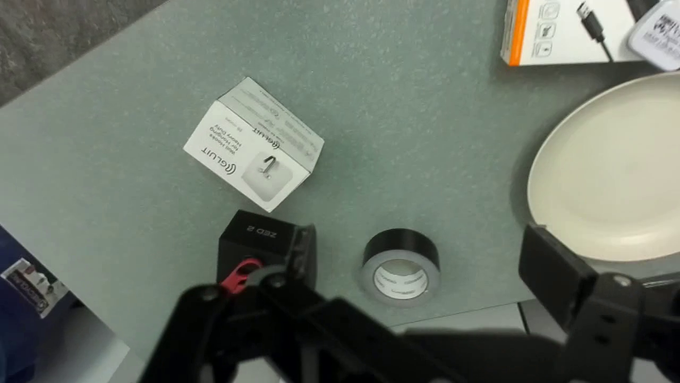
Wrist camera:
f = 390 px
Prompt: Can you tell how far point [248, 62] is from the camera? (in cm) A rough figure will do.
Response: 49 cm

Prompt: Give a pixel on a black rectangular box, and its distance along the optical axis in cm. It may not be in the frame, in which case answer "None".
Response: [249, 246], 56 cm

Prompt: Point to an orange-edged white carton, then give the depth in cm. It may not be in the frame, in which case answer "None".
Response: [566, 40], 38 cm

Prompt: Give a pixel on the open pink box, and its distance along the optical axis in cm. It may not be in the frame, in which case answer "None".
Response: None

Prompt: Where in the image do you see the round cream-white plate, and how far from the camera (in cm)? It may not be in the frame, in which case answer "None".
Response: [616, 175], 49 cm

